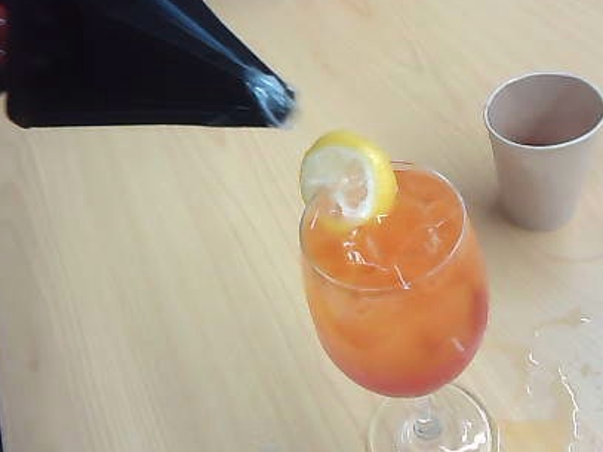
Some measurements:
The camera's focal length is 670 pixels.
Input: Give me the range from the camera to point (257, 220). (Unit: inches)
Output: approx. 21.7 inches
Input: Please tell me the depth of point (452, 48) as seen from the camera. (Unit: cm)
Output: approx. 64.0 centimetres
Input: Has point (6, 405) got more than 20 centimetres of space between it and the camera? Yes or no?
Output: yes
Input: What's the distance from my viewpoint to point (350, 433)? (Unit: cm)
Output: approx. 41.6 centimetres
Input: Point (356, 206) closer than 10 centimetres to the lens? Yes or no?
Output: no
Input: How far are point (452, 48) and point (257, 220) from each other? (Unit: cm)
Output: approx. 26.2 centimetres
